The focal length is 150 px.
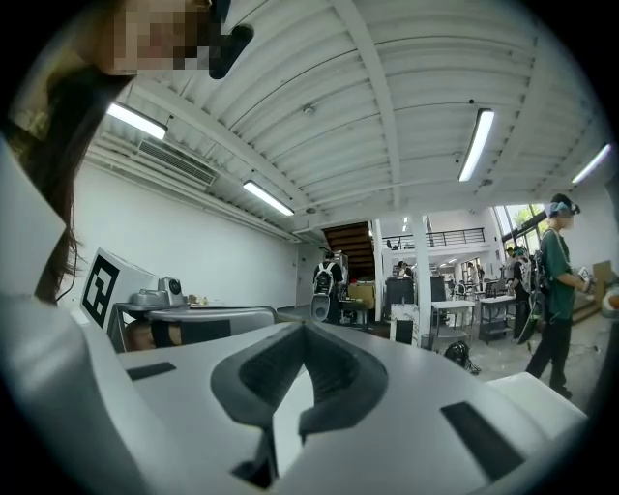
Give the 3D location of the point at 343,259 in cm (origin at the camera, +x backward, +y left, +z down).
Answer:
(-352.8, -92.1, 25.4)

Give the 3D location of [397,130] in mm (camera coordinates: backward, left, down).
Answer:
(-1231, -1055, -1382)

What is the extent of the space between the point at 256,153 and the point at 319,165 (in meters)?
0.91

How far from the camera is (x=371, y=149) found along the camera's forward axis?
5.172ft

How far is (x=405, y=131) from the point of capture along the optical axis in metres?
1.22

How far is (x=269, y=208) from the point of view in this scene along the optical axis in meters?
3.20

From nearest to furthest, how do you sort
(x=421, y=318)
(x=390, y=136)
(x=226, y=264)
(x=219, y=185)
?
(x=390, y=136) < (x=421, y=318) < (x=219, y=185) < (x=226, y=264)

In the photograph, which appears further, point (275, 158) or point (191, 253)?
point (191, 253)

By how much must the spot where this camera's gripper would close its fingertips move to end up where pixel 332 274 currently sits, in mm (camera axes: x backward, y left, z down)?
(-2273, -433, 360)

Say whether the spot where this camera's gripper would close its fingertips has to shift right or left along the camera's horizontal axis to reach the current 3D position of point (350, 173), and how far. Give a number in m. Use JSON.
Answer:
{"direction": "right", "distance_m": 0.694}

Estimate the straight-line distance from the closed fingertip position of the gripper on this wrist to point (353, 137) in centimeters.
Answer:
202.8

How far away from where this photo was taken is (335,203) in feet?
9.87

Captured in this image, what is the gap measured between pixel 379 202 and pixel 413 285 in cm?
187.4

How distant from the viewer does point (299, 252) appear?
505.1 cm

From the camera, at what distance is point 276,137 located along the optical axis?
1502 mm

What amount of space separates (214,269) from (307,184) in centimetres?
237.1

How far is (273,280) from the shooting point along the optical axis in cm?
390.5

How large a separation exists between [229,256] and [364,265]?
3.81m

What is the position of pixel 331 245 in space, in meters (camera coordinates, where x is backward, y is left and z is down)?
(-4.275, -0.731, -0.128)

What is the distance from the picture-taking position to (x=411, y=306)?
6.200ft

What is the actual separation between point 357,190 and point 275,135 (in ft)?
4.94

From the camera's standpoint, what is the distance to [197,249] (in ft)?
7.55

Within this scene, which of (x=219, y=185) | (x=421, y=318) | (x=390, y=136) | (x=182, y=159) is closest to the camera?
(x=390, y=136)

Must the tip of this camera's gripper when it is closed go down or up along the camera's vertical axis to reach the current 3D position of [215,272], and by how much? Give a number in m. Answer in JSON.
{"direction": "down", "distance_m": 0.393}

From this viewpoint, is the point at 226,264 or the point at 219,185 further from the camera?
the point at 226,264

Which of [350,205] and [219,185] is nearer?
[219,185]

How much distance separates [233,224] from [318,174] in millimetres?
2092
